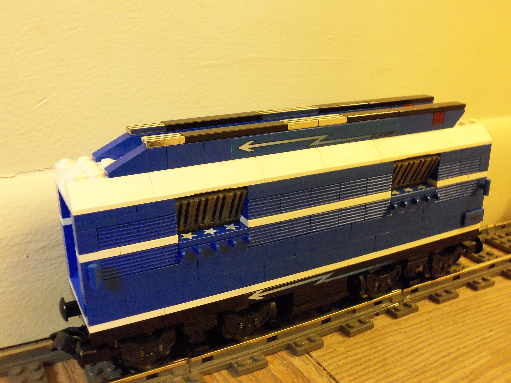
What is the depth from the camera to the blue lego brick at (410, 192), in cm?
28.3
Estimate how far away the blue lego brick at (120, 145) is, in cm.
23.6
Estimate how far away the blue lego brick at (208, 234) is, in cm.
23.3
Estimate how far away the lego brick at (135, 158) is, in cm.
21.5
